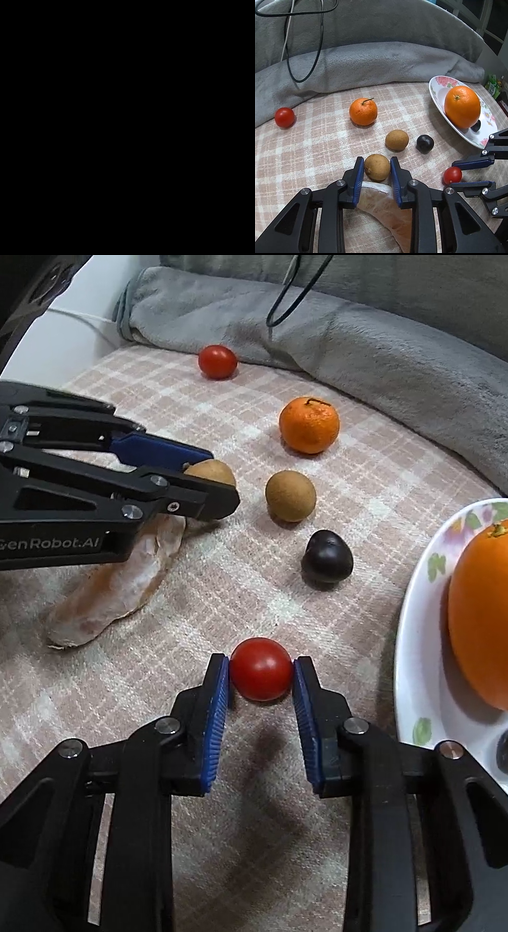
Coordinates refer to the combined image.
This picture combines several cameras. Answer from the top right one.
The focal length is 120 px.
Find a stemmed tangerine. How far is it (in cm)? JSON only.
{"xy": [363, 111], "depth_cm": 14.1}
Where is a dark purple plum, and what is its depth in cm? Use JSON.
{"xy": [425, 141], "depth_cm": 14.0}
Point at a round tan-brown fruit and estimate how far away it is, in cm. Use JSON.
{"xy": [376, 170], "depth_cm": 10.9}
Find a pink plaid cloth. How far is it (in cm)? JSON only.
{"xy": [301, 155], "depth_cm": 12.6}
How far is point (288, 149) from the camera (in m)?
0.127
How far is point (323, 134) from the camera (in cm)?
14.6
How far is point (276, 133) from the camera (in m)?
0.135
